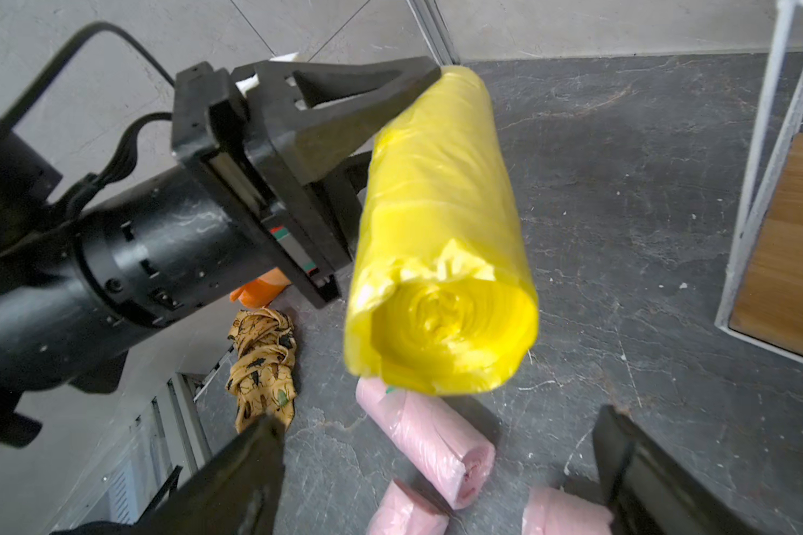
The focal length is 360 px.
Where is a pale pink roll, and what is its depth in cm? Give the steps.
Position in the image: (442, 444)
Edges: (402, 452), (450, 409)
Apparent size = √((450 − 402)² + (452 − 409)²) = 64 px
Real size ≈ 5.0 cm
Distance = focal length × real size ÷ apparent size = 360 × 5.0 ÷ 64 = 28.1 cm
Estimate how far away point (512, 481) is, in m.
0.284
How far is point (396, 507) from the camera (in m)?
0.269
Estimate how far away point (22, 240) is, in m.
0.134
